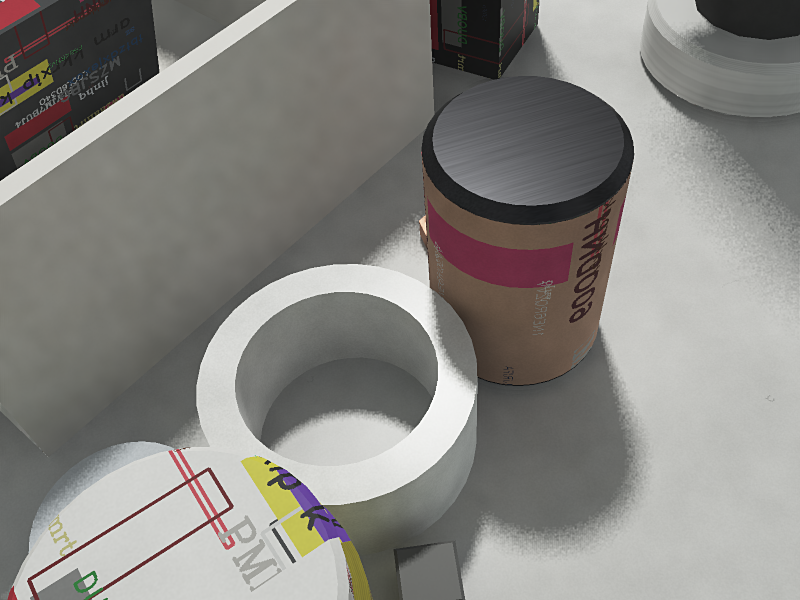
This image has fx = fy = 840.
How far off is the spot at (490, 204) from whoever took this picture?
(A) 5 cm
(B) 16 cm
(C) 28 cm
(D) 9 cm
(C) 28 cm
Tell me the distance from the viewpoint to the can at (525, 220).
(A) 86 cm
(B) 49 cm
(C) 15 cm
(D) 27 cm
(D) 27 cm
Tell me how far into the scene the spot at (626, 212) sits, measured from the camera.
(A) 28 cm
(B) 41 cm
(B) 41 cm
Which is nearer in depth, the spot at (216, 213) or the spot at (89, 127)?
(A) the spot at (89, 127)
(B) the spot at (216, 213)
(A) the spot at (89, 127)
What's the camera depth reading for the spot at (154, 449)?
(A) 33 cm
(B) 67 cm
(A) 33 cm
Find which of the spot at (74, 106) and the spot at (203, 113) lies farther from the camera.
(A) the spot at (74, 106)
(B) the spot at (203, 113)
(A) the spot at (74, 106)
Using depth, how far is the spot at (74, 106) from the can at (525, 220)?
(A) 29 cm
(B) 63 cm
(A) 29 cm
